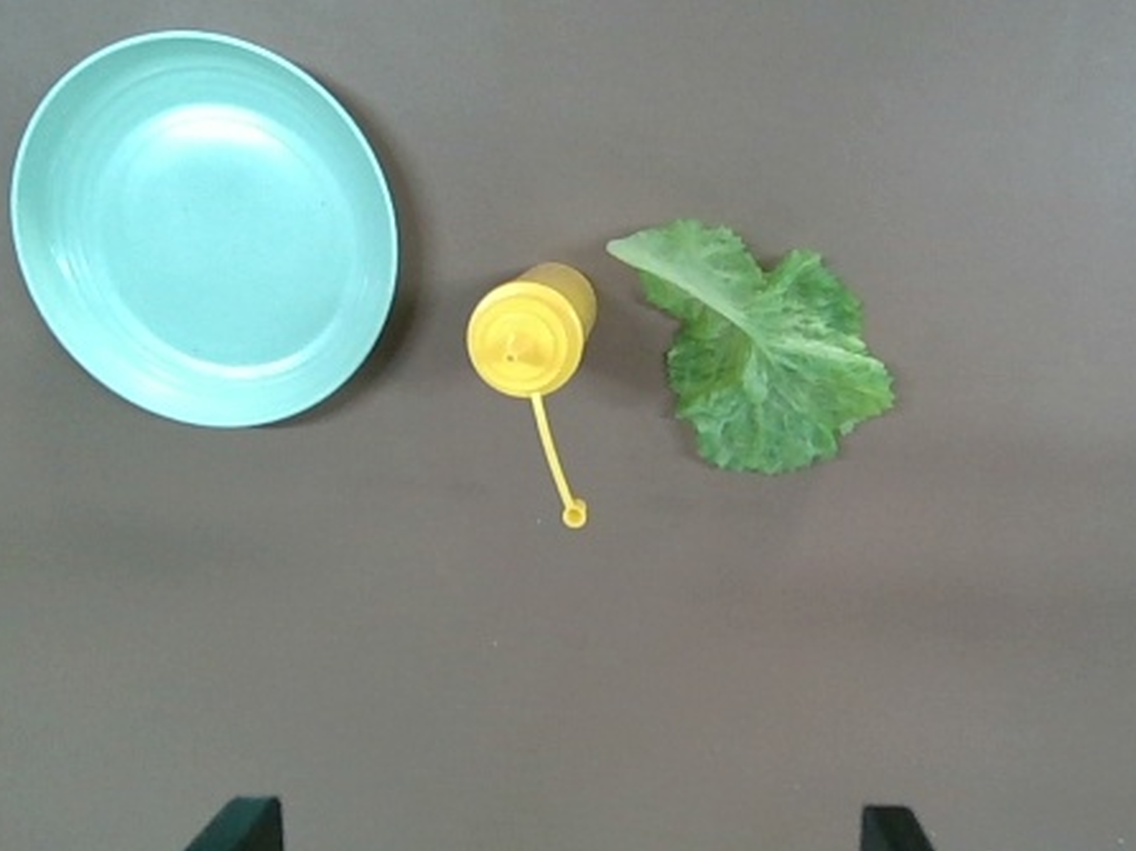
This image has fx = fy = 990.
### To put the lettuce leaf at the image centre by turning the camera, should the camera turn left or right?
right

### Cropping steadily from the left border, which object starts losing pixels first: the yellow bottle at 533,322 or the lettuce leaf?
the yellow bottle

